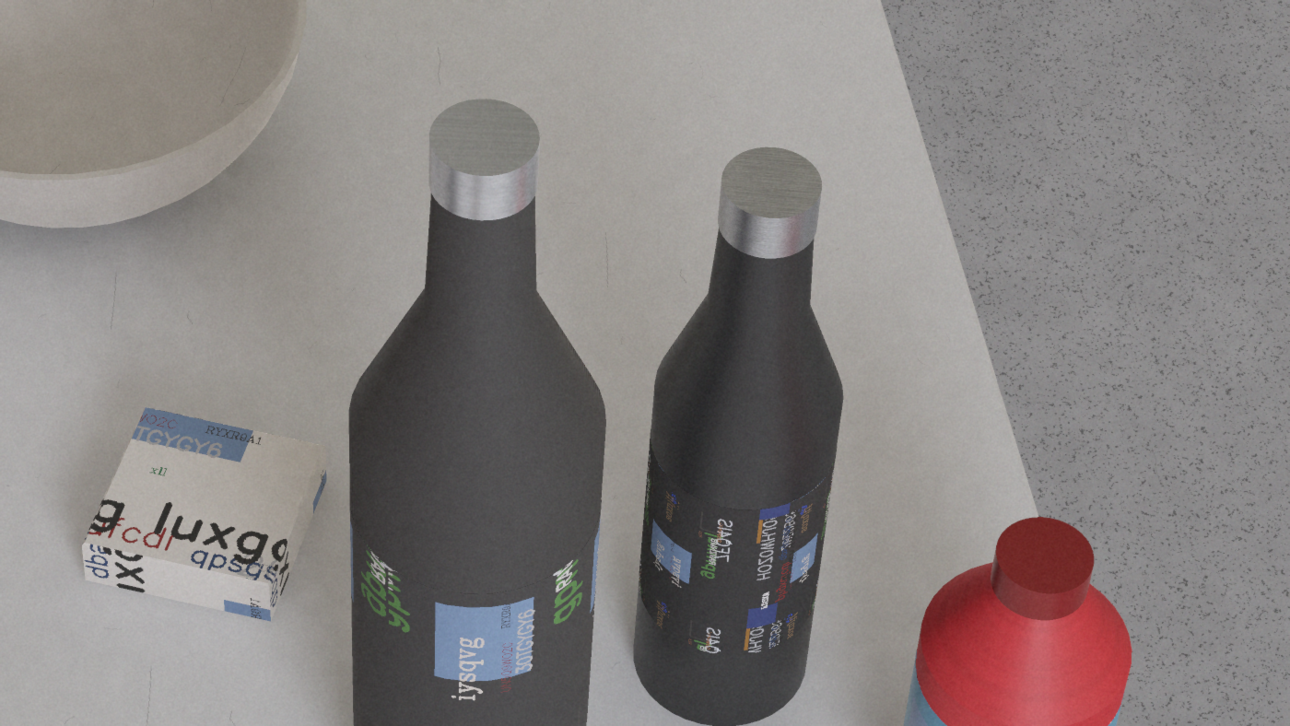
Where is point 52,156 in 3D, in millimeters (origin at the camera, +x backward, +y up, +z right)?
(-1368, 80, -228)

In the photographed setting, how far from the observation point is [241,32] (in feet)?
4.55

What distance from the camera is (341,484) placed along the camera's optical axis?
1.27m

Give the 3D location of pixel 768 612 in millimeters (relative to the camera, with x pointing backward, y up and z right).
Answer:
(-1164, -82, 40)

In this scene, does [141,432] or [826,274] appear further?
[826,274]

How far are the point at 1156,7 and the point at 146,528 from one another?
1.78 m

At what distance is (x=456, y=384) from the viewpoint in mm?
1006

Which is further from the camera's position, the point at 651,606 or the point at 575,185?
the point at 575,185

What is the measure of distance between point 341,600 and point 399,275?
0.16m

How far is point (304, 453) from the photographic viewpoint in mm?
1252

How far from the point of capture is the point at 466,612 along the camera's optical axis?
41.55 inches

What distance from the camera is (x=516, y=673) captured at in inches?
42.60

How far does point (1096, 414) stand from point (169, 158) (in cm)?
138.7

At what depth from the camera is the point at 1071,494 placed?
2518 mm

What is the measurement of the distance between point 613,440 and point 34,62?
29.3 centimetres

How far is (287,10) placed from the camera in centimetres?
135.7

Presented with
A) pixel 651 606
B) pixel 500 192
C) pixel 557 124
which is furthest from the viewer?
pixel 557 124
